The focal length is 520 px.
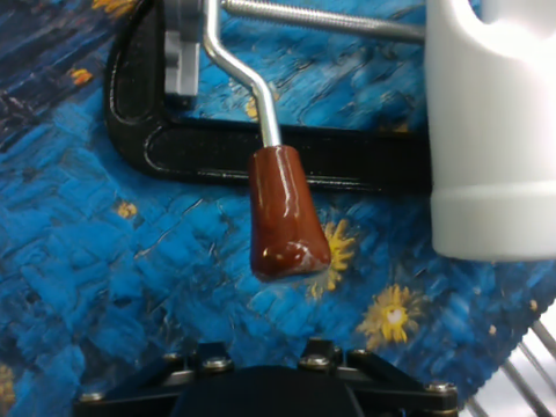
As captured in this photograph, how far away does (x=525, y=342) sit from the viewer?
0.398 metres

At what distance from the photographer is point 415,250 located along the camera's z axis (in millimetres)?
390

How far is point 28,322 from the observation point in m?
0.339

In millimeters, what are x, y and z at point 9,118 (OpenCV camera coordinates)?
(-180, -60, 352)

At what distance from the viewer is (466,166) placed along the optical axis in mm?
320

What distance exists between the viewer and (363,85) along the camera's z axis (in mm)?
399

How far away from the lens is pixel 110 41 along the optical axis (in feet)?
1.212

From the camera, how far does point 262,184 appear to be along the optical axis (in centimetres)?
26.7

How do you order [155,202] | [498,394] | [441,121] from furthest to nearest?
1. [498,394]
2. [155,202]
3. [441,121]

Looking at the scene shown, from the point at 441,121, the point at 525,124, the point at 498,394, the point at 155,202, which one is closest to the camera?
the point at 525,124

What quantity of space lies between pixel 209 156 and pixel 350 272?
13.0cm

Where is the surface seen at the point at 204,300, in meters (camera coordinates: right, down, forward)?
(-0.050, 0.063, 0.359)

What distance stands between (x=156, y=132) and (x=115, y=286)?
0.107 m

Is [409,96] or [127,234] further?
[409,96]

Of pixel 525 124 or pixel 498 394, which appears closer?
pixel 525 124

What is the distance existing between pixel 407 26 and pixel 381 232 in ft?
0.504

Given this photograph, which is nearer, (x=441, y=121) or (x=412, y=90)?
(x=441, y=121)

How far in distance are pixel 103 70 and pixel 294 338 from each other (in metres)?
0.230

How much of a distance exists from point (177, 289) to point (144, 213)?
5.6cm

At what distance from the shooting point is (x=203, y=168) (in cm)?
35.8

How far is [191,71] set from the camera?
0.350 m

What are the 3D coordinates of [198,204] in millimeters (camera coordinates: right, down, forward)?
(-56, -3, 366)

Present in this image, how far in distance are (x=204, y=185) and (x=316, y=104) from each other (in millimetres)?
104
